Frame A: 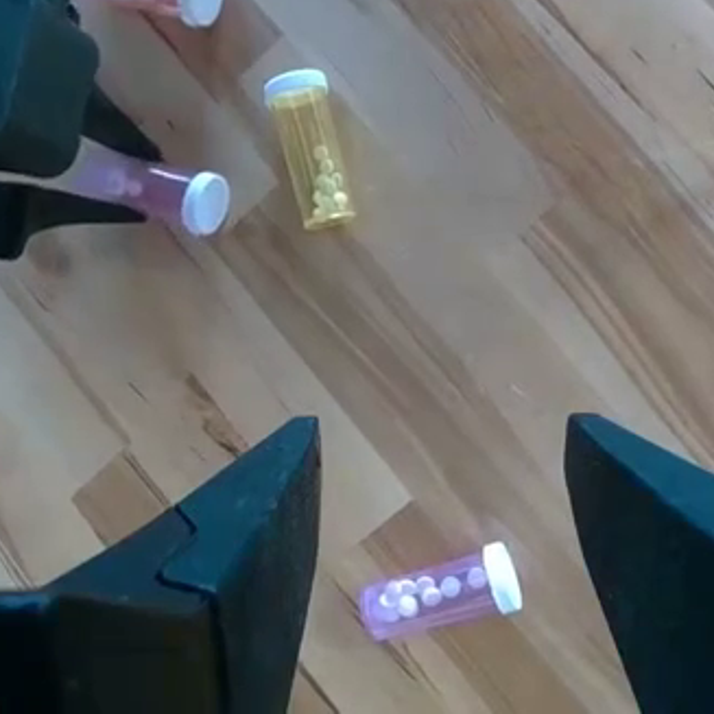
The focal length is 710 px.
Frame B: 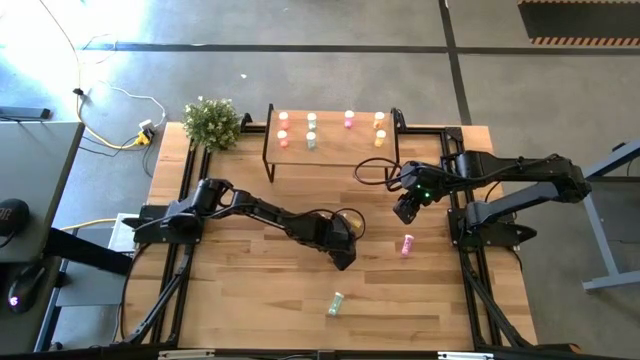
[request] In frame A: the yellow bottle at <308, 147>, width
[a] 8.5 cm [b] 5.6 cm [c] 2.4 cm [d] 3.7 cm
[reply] c
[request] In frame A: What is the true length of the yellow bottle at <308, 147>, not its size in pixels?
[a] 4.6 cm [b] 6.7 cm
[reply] b
